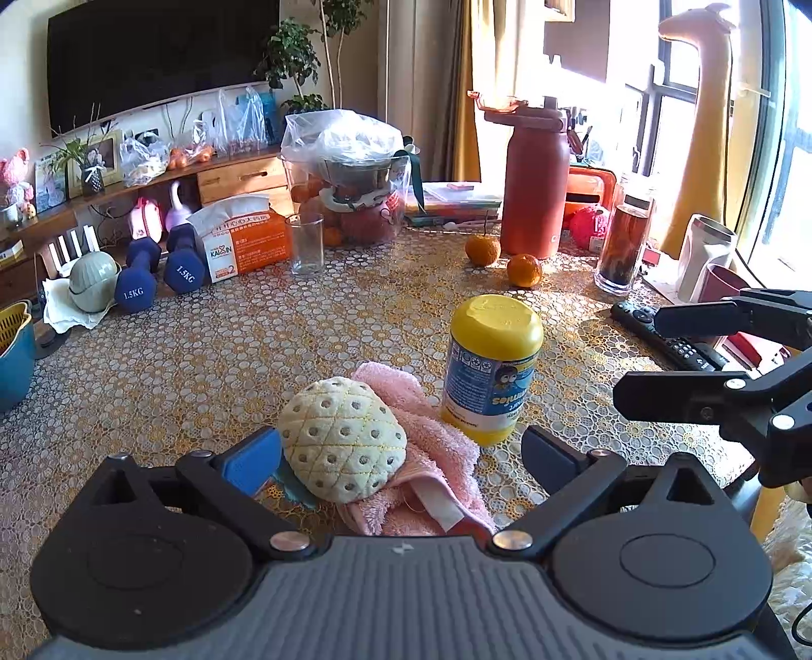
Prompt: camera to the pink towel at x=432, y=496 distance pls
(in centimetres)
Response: The camera is 20.2 cm from the pink towel at x=432, y=496.

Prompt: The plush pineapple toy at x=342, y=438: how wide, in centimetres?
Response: I'd say 7.2 cm.

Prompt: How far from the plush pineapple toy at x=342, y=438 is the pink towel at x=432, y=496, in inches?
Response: Somewhere around 2.4 in.

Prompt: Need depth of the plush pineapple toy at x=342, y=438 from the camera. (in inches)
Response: Approximately 8.0 in.

